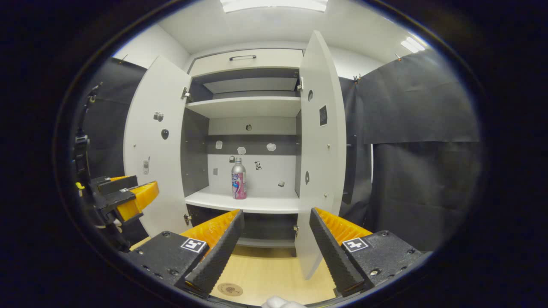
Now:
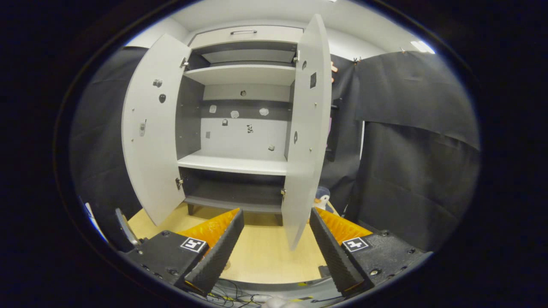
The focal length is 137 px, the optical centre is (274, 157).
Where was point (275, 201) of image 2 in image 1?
[288, 237]
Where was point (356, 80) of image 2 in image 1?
[359, 100]
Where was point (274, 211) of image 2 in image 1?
[287, 245]
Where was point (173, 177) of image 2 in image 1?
[181, 214]
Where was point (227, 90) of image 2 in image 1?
[233, 124]
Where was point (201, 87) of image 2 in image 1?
[206, 121]
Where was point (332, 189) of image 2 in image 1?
[346, 216]
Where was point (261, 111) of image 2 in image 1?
[268, 146]
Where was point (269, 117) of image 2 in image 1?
[277, 152]
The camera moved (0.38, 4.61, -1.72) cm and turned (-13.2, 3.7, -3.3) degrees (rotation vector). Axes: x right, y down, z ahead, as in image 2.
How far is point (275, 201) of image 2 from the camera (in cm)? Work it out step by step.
Same point in image 1: (288, 237)
Lens distortion: too large to triangulate
Estimated depth ≈ 67.9 cm
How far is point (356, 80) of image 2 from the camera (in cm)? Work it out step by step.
Same point in image 1: (359, 100)
Lens distortion: too large to triangulate
Estimated depth ≈ 84.6 cm
